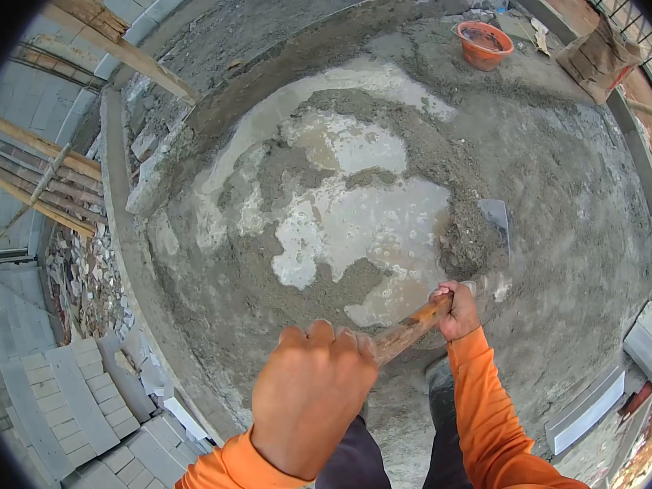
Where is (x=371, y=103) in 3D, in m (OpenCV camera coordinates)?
(0.161, -0.523, 0.811)

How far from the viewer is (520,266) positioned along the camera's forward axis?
2.726 ft

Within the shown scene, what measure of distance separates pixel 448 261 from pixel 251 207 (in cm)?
71.6

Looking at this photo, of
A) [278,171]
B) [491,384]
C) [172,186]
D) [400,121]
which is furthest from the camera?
[172,186]

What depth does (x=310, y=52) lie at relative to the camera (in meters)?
0.851

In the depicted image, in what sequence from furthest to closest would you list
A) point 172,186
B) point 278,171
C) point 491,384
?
point 172,186 → point 278,171 → point 491,384

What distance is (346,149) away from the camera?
0.812m

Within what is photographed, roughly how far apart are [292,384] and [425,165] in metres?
0.769

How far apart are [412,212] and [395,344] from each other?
605 mm

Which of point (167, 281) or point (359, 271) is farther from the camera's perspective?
point (167, 281)

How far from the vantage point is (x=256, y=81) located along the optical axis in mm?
884

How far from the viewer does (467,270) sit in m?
0.688

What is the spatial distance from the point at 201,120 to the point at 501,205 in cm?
118.2

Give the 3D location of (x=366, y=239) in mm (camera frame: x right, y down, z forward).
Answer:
(132, -17, 811)

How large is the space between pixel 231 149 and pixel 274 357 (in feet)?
3.785

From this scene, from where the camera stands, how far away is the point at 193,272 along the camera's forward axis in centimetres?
114.8

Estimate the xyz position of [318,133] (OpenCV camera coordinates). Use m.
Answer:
(-0.029, -0.395, 0.833)

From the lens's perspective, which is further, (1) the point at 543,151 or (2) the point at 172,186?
(2) the point at 172,186

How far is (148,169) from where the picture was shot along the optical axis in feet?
3.124

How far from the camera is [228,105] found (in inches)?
36.26

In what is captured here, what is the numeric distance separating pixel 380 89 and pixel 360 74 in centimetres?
13.0

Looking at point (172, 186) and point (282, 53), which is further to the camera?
point (172, 186)

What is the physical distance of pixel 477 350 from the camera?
0.310 meters
